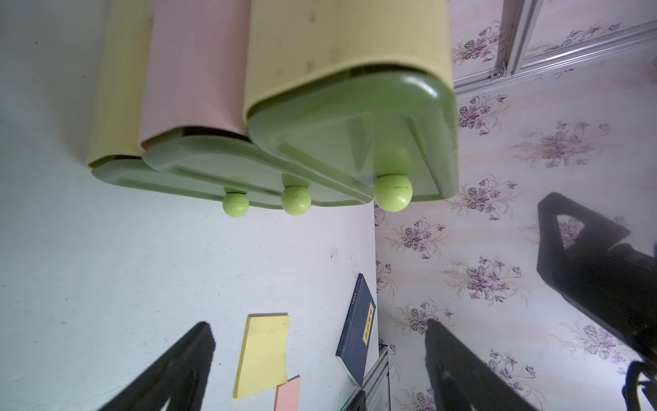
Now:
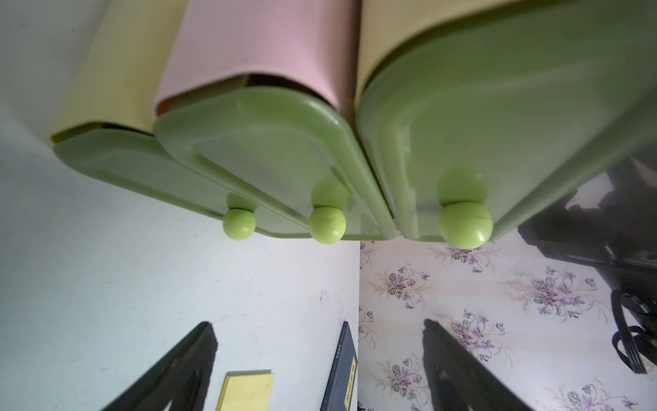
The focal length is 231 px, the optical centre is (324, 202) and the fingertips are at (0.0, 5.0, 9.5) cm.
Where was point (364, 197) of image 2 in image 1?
[314, 179]
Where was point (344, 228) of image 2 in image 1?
[309, 202]
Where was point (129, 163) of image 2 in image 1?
[141, 175]
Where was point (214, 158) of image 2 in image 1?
[192, 167]
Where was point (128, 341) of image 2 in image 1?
[169, 294]
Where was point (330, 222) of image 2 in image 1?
[295, 198]
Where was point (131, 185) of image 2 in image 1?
[147, 186]
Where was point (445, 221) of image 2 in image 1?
[376, 191]
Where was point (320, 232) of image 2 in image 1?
[289, 206]
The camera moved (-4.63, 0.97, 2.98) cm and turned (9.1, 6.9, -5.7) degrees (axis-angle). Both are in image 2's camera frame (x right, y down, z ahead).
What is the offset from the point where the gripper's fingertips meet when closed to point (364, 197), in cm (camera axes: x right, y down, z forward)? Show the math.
In image 1: (314, 179)
Lens distortion: small
Corrected for the turn = (314, 179) rotated by (-9.1, -6.9, 5.7) degrees = (286, 213)
Parallax in x = 286 − 364 = -78 px
Pixels from centre = 286 − 324 = -38 px
Depth = (focal length × move right − pixels from centre × move ahead) ÷ parallax = (231 × (-4.63) − (-38) × 2.98) ÷ (-78) = (-1069.53 − (-113.24)) ÷ (-78) = -956.29 ÷ (-78) = 12.3 cm
Right of the camera = (x − centre x) × depth ÷ focal length = (364 − 324) × 12.3 ÷ 231 = 2.1 cm
Down from the camera = (y − centre y) × depth ÷ focal length = (197 − 202) × 12.3 ÷ 231 = -0.3 cm
Offset = (right, down, depth) − fingertips = (2.1, -0.3, 12.3) − (0.0, 5.0, 9.5) = (2.1, -5.3, 2.8) cm
Would closing now pinch that exact spot? no
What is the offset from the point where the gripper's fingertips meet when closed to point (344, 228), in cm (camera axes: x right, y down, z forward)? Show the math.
In image 1: (309, 202)
Lens distortion: small
Corrected for the turn = (309, 202) rotated by (-9.1, -6.9, 5.7) degrees = (279, 236)
Parallax in x = 279 − 344 = -65 px
Pixels from centre = 279 − 324 = -45 px
Depth = (focal length × move right − pixels from centre × move ahead) ÷ parallax = (231 × (-4.63) − (-45) × 2.98) ÷ (-65) = (-1069.53 − (-134.1)) ÷ (-65) = -935.43 ÷ (-65) = 14.4 cm
Right of the camera = (x − centre x) × depth ÷ focal length = (344 − 324) × 14.4 ÷ 231 = 1.2 cm
Down from the camera = (y − centre y) × depth ÷ focal length = (228 − 202) × 14.4 ÷ 231 = 1.6 cm
Offset = (right, down, depth) − fingertips = (1.2, 1.6, 14.4) − (0.0, 5.0, 9.5) = (1.2, -3.4, 4.9) cm
Would closing now pinch that exact spot? no
